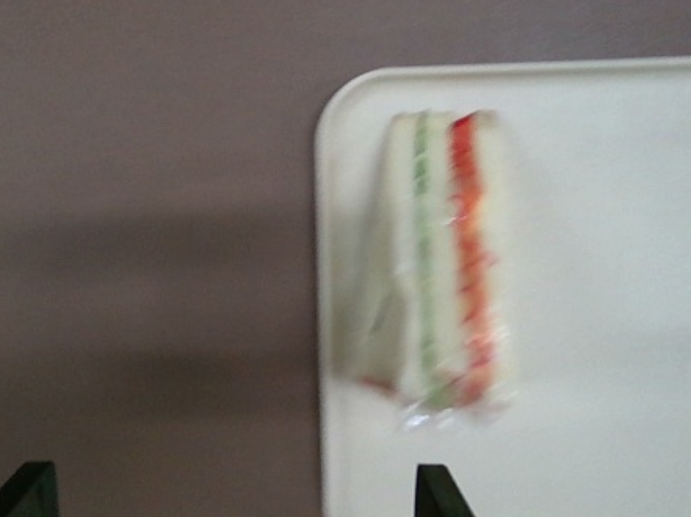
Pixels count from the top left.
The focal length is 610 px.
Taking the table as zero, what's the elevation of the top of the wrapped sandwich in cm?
It reaches 9.5 centimetres.
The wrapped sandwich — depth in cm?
Approximately 23.9 centimetres.
